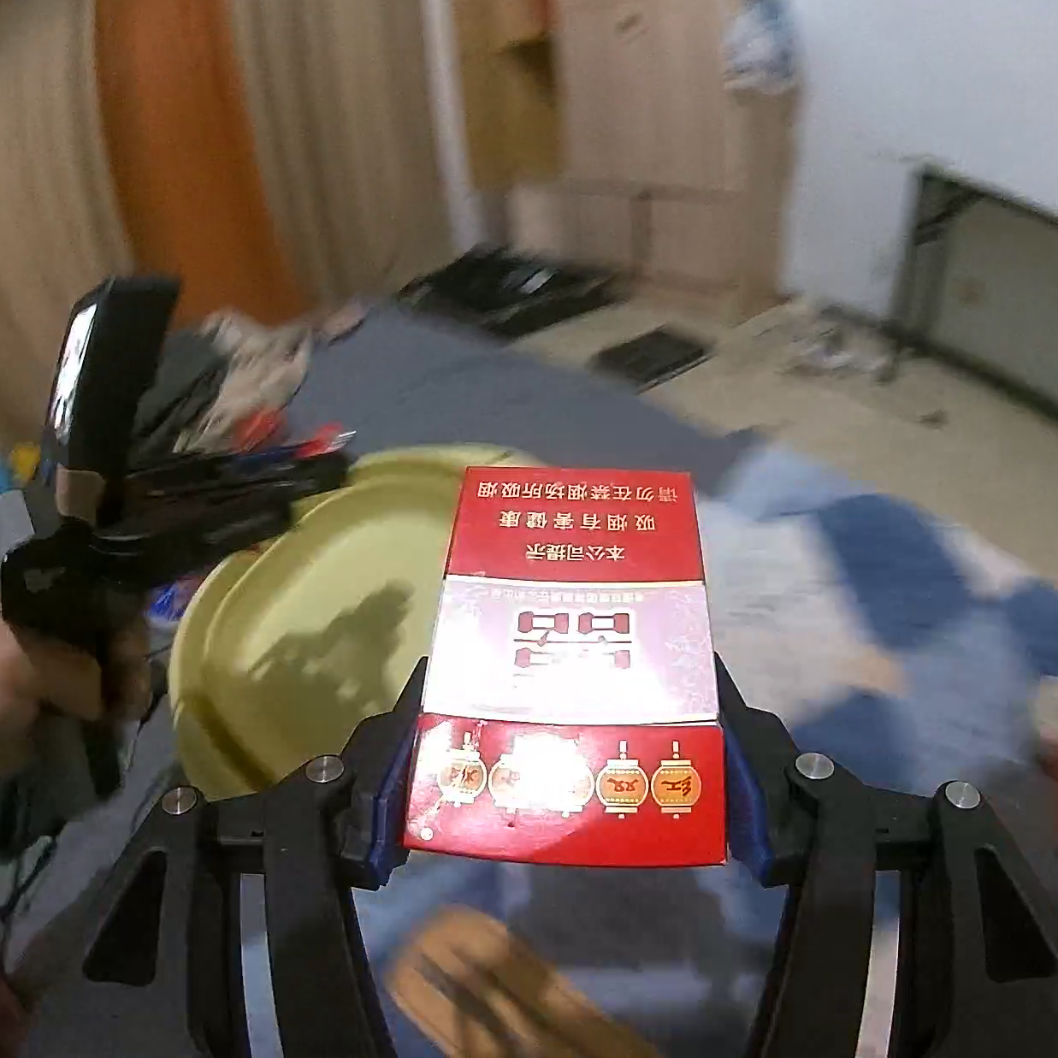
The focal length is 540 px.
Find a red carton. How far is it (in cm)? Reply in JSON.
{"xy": [568, 728], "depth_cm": 8.9}
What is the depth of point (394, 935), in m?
0.170
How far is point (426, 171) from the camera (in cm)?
161.2
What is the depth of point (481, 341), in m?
0.551
